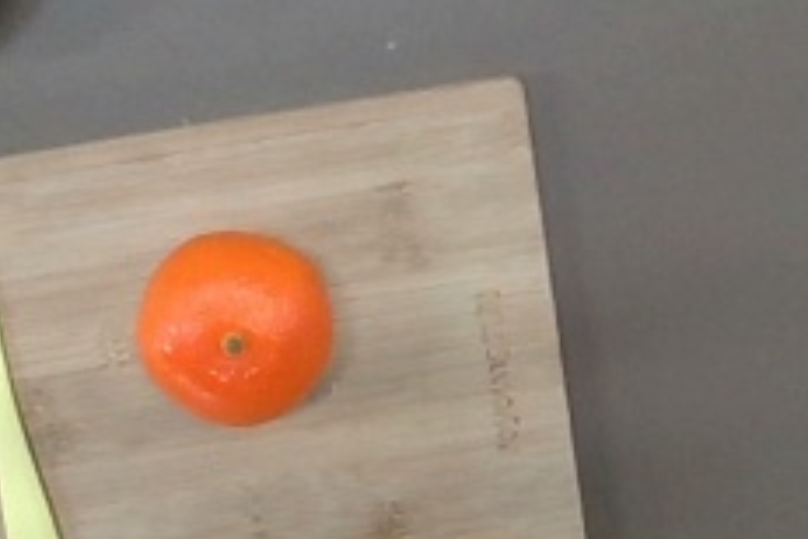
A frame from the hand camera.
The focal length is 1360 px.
[request] At the same range, which of the cutting board at pixel [383, 526] or the orange at pixel [236, 316] would return more points to a depth camera? Format: JSON
[reply] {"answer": "the cutting board"}
[request] If every pixel's y were replaced by height minus y, which side would the orange at pixel [236, 316] land on, left or right? Format: JSON
[reply] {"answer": "left"}
[request] With only a small cloth at hand, which would be easier to cover completely, the orange at pixel [236, 316] or the cutting board at pixel [383, 526]? Format: JSON
[reply] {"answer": "the orange"}
